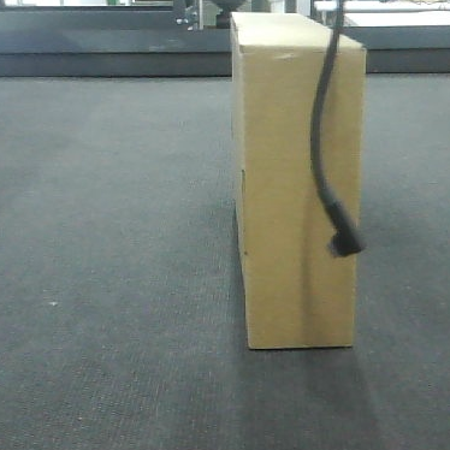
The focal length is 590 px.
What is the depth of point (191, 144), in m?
0.705
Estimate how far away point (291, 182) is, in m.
0.272
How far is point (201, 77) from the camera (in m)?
1.055
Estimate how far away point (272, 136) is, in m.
0.263
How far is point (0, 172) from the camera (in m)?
0.623
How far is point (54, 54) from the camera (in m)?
1.043
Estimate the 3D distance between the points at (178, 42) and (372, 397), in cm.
86.8
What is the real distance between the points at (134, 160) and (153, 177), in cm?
6.2
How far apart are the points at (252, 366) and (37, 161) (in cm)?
44.0
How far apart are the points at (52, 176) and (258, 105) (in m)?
0.395
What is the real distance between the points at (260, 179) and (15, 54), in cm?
93.5
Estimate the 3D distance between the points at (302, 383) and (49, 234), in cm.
26.7
